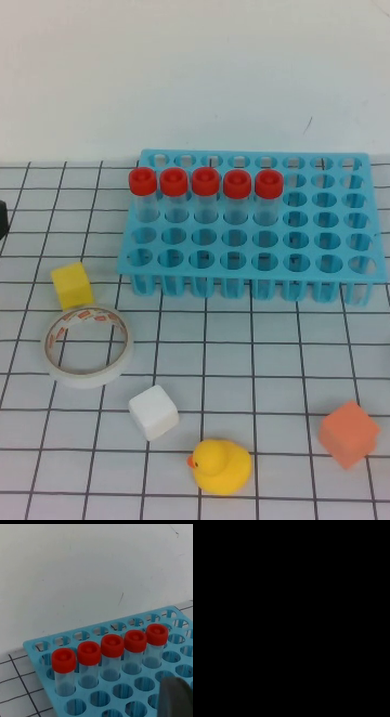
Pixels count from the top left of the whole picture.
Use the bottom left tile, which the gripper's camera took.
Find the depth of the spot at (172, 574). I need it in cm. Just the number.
68.8
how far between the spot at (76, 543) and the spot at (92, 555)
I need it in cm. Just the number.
3.8
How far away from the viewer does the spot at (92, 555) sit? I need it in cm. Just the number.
58.7
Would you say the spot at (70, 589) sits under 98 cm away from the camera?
Yes.
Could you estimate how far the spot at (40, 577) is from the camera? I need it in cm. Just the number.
56.5
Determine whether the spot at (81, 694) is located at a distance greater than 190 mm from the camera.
Yes.
